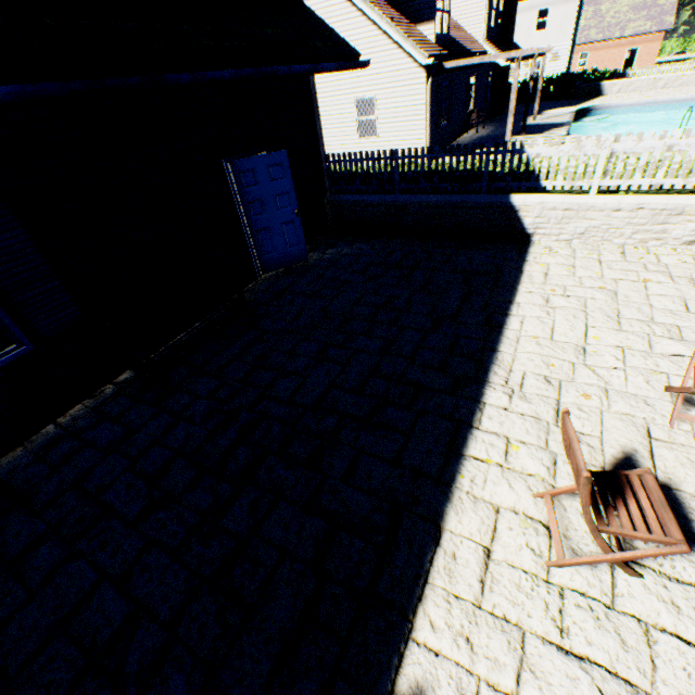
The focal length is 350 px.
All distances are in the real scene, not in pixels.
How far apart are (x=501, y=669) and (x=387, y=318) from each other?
4.20 m

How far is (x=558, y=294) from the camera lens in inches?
216

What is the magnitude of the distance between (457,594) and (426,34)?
17967 millimetres

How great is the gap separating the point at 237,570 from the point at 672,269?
7441 mm

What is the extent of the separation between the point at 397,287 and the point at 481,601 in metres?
4.83

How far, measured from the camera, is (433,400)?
13.3 feet

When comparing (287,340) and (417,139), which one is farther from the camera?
(417,139)

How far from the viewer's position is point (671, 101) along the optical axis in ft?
67.0

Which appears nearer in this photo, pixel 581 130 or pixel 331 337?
pixel 331 337

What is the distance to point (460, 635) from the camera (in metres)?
2.35

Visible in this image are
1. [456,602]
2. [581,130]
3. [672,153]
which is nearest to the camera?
[456,602]

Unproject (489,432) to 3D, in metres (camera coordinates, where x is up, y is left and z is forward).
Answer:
(-0.88, -1.47, 3.61)

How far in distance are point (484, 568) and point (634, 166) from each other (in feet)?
43.3

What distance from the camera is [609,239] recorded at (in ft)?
21.5

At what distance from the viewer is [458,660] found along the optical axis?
7.39 ft

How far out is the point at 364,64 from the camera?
6758 mm

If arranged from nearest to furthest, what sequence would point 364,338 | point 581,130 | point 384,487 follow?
point 384,487 < point 364,338 < point 581,130

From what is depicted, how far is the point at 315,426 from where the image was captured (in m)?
3.97

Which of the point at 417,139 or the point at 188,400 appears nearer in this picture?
the point at 188,400

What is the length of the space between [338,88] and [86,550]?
56.8 feet

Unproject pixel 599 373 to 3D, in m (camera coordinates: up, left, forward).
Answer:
(-0.30, -2.95, 4.07)

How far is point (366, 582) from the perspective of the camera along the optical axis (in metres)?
2.67

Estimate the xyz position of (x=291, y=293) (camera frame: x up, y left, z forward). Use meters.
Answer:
(1.03, 1.07, 6.67)
